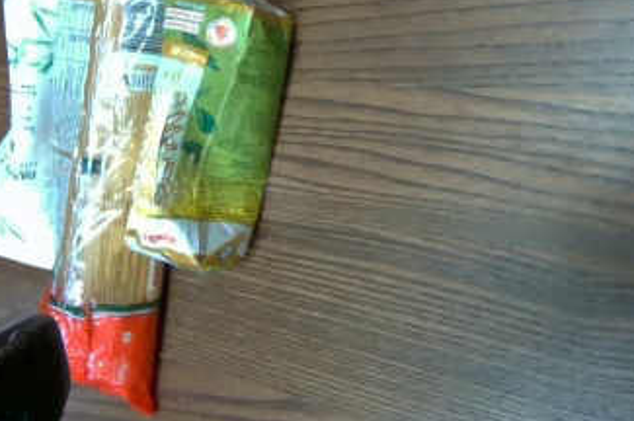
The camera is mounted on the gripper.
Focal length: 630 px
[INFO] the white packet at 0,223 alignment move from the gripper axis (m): left by 0.229, down by 0.144
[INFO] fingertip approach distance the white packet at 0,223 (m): 0.248
